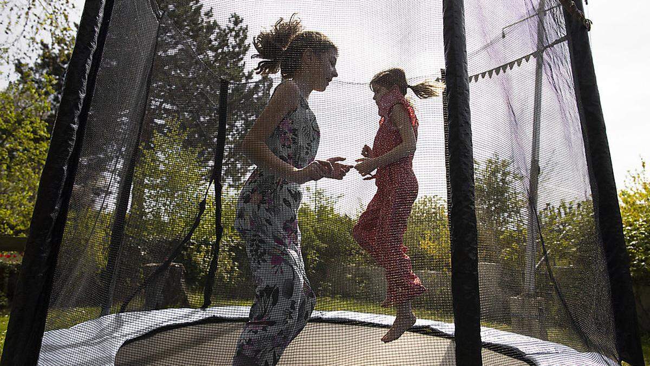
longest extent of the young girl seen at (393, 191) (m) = 1.26
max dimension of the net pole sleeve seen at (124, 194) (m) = 1.62
